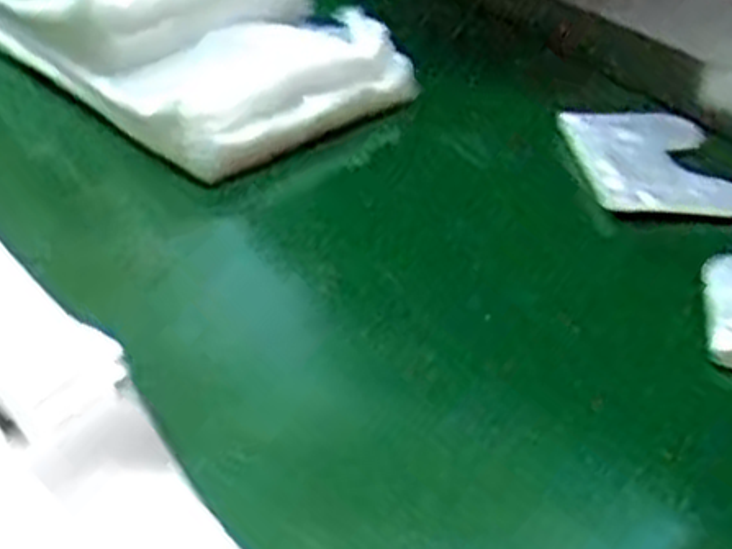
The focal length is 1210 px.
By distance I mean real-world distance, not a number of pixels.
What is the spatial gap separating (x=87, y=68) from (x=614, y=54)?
15.25 inches

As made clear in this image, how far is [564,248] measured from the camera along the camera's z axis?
0.745m

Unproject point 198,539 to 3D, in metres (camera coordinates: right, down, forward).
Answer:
(-0.062, 0.098, 0.456)

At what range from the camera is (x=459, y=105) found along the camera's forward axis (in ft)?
2.645

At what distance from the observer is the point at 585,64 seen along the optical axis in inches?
36.69

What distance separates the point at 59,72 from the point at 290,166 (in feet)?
0.524

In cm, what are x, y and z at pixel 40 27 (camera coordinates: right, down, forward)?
(-20.9, -15.9, 77.0)

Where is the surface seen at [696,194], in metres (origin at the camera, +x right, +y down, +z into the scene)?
(0.205, -0.050, 0.745)

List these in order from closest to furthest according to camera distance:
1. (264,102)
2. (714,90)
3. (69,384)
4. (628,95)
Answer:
(69,384) → (264,102) → (714,90) → (628,95)

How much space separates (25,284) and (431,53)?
0.563 m

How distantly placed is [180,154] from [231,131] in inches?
1.30

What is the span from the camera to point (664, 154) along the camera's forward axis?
0.771m

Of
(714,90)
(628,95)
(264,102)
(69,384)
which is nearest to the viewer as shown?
(69,384)

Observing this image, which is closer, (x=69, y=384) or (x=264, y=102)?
(x=69, y=384)

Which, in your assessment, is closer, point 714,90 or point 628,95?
point 714,90

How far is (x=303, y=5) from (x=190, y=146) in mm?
184

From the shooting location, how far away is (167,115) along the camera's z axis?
2.313 ft

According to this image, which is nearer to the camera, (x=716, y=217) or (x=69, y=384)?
(x=69, y=384)

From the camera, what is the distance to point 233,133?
71.9cm

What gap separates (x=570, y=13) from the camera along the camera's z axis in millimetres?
894

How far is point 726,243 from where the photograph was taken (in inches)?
28.44

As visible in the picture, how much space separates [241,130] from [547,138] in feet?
0.680

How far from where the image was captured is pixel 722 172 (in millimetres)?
773
